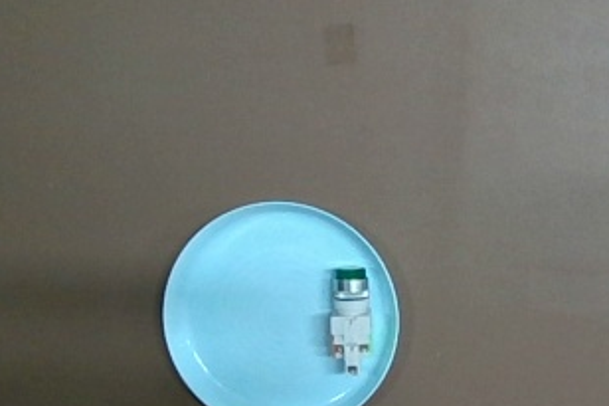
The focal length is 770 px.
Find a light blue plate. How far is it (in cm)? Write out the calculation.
Location: (248, 284)
Edge pixels: (163, 317), (398, 317)
Apparent span = 398 − 163 = 235 px
Actual span ≈ 18.6 cm
Distance = focal length × actual span ÷ apparent span = 770 × 18.6 ÷ 235 = 60.9 cm
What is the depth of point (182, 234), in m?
0.608
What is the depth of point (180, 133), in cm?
59.6
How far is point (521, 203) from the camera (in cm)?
60.0
